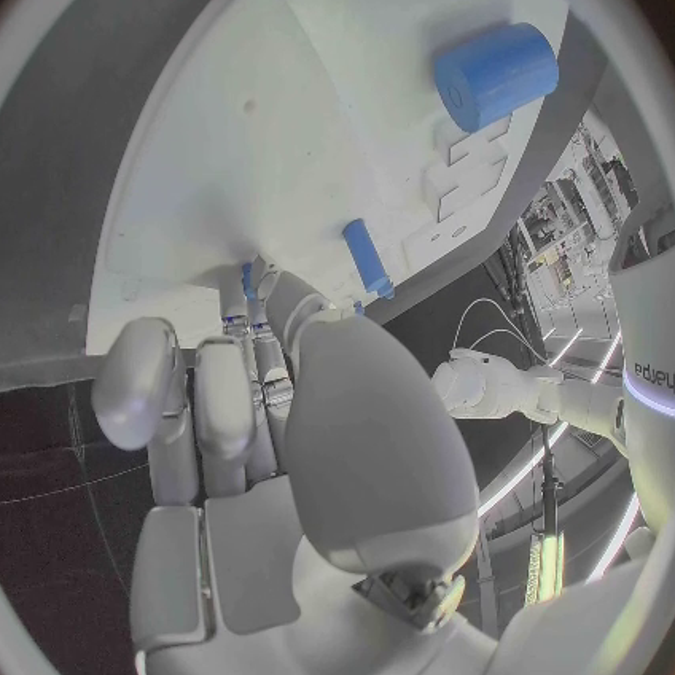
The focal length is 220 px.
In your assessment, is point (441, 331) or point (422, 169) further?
point (441, 331)

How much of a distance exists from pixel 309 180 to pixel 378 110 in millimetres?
47

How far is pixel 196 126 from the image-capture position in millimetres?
52

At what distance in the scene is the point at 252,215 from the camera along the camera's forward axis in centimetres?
10.6

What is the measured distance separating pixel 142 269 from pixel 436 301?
0.80 m

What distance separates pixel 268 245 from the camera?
135mm

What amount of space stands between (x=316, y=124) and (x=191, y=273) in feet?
0.34

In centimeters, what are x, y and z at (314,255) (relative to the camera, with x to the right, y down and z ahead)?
(-1.9, -5.5, 17.3)

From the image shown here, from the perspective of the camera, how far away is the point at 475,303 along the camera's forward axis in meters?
0.69

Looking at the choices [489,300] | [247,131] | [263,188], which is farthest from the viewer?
[489,300]

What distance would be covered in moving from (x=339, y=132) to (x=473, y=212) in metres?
0.23

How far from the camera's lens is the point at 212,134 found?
0.06 metres

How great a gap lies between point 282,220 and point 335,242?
58 millimetres

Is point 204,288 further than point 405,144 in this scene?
Yes

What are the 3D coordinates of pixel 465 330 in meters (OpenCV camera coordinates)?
(0.465, -0.023, 0.706)

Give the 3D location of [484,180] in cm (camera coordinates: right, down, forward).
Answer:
(12.3, -10.3, 13.7)

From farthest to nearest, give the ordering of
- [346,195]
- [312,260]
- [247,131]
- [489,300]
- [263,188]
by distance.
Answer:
[489,300] → [312,260] → [346,195] → [263,188] → [247,131]

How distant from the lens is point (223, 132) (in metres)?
0.06

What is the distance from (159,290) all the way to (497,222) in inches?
19.68

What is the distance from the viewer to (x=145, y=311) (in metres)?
0.12

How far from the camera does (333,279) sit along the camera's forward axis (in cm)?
22.9

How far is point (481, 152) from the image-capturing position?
0.11 metres

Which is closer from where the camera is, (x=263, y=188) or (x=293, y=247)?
(x=263, y=188)
